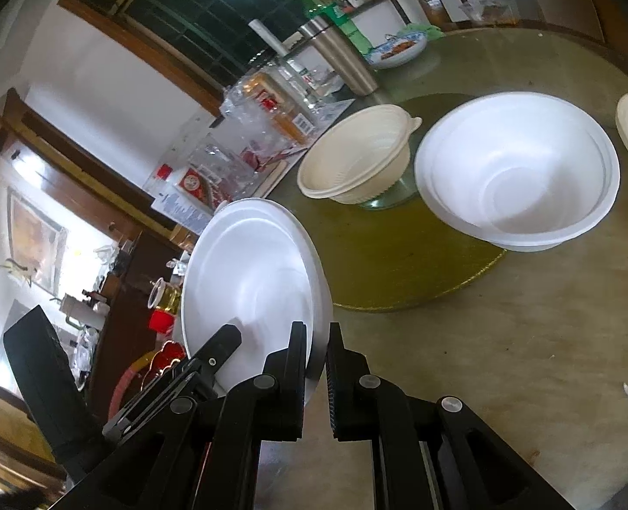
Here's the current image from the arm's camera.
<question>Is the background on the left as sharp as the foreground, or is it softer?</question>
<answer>It is somewhat softer.</answer>
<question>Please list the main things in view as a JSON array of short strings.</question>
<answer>["black gripper", "white bowls", "cream bowl", "table", "round turntable", "metallic cylindrical container", "bottles", "plate with food", "framed picture"]</answer>
<question>how far away is the yellow turntable at (x=403, y=270) from the camera in this shot</question>
<answer>22.2 cm</answer>
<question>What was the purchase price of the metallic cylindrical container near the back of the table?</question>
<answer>The photo does not show what the metallic container cost, so I cannot tell.</answer>
<question>Are the camera and point (x=101, y=251) less than 200 cm apart? (yes/no)</question>
<answer>yes</answer>
<question>How much farther off is the cream bowl at (x=356, y=157) than point (x=495, y=400)?</question>
<answer>19.9 cm</answer>
